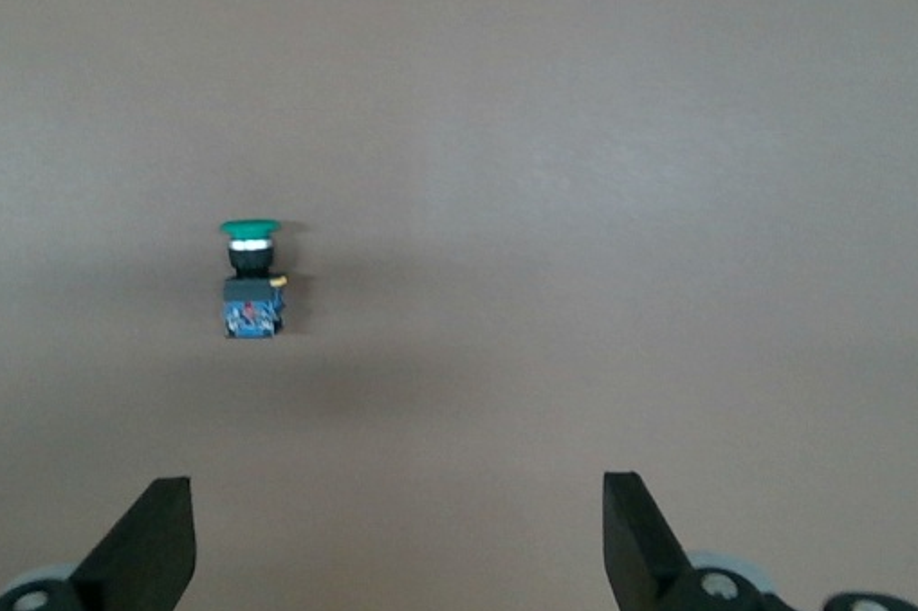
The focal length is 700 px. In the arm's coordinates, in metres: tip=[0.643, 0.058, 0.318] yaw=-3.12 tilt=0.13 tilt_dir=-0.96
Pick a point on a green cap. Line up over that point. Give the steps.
Green cap: at (242, 229)
Where the gripper would land: (458, 314)
Gap right in the image ≈ -0.140 m
Gap up in the image ≈ 0.061 m
Image right, in the arm's axes = (cos(yaw), sin(yaw)) = (cos(-3.12), sin(-3.12)) = (-1.000, -0.022)
Image up, in the arm's axes = (-sin(yaw), cos(yaw)) = (0.022, -1.000)
Move = gap right × image right + gap up × image up = -0.140 × (-1.000, -0.022) + 0.061 × (0.022, -1.000) = (0.141, -0.058) m
Goal = tip + move = (0.643, 0.058) + (0.141, -0.058) = (0.784, 0.000) m
Length of the move = √(0.141² + (-0.058)²) = 0.152 m
Lined up already (within 0.02 m)? 0.152 ≥ 0.02, so no
